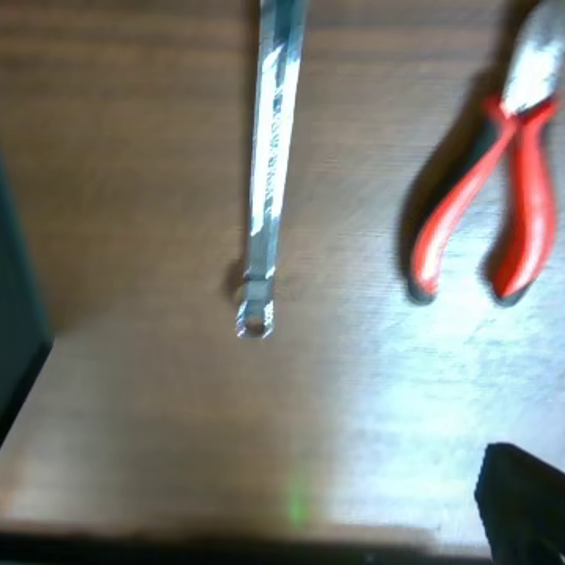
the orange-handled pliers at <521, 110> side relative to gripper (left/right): right
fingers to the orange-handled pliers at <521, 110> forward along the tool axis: 3.9 in
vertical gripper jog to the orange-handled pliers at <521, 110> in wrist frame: up by 2.1 in
